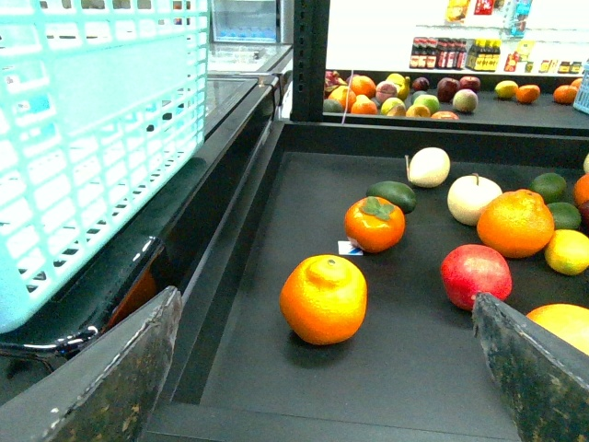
1. The dimpled orange fruit at pixel (323, 299) is the target. Which way does the pale blue basket at pixel (92, 138) have to move in the image to reach it, right or left?
right
2. Is the pale blue basket at pixel (92, 138) supposed to come closer to the camera or go farther from the camera to get to the dimpled orange fruit at pixel (323, 299)?
farther
3. In the camera image, is the dimpled orange fruit at pixel (323, 299) up or down from the pale blue basket at pixel (92, 138)?
down
4. Looking at this image, is the dimpled orange fruit at pixel (323, 299) too wide for a gripper whose fingers open to 0.044 m?
Yes
